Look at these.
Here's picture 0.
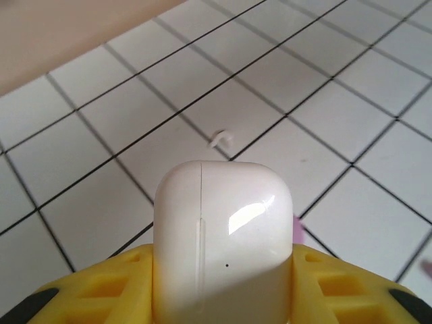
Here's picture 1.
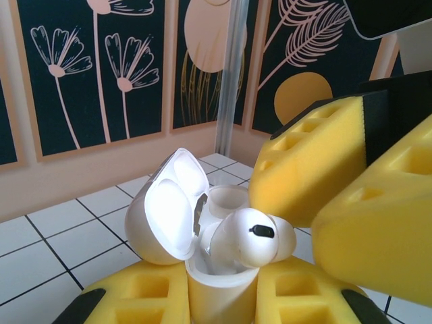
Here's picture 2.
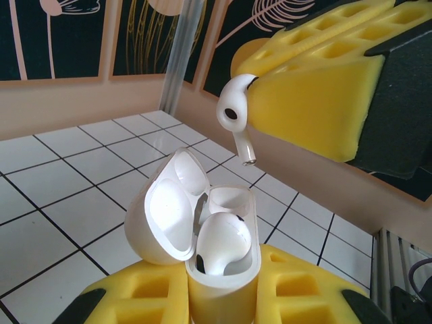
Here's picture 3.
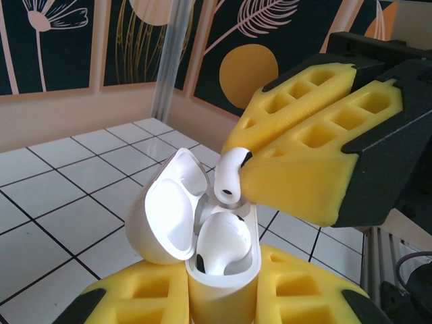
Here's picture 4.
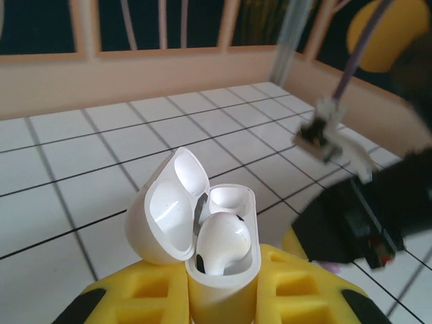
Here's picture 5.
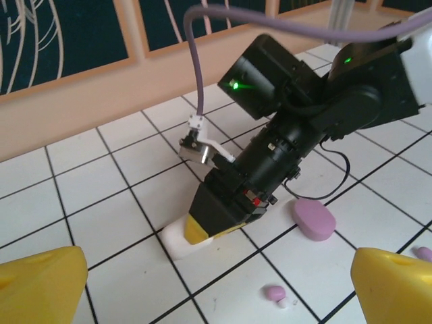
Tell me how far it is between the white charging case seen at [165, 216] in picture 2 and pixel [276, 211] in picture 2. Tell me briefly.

roughly 21.7 in

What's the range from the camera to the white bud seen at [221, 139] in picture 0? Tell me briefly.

Approximately 13.1 in.

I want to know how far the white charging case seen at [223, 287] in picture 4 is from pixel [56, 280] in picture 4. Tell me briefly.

That's roughly 11.7 in.

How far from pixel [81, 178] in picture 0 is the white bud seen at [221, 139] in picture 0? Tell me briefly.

approx 6.8 in

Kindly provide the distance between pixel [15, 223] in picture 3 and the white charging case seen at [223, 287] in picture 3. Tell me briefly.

Roughly 17.9 in.

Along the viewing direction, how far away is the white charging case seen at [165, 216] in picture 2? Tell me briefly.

3.0 in or so.

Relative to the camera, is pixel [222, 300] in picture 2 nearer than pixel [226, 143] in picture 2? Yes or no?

yes

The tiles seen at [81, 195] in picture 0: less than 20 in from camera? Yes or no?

yes

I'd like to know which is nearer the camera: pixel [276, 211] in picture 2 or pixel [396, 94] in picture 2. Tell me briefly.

Pixel [396, 94] in picture 2 is closer to the camera.

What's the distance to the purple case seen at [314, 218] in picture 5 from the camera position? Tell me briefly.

Its depth is about 13.5 in.

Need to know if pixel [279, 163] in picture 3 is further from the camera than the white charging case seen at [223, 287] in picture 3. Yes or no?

yes

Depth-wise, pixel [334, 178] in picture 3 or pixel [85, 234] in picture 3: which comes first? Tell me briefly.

That's pixel [334, 178] in picture 3.

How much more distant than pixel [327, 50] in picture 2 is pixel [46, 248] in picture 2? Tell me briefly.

10.6 in farther.

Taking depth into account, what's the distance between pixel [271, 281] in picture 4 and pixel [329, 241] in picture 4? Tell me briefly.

Roughly 6.9 in in a straight line.

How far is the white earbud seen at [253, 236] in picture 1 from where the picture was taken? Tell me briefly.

It's about 2.9 in away.

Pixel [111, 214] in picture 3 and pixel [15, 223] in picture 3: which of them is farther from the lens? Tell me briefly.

I think pixel [111, 214] in picture 3.

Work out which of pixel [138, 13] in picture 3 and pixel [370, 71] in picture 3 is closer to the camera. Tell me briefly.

Pixel [370, 71] in picture 3.

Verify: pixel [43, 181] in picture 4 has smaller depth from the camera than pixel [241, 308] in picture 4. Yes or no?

no

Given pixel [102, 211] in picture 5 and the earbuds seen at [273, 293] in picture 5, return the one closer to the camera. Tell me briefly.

That would be the earbuds seen at [273, 293] in picture 5.

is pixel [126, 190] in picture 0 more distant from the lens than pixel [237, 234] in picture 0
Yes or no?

yes

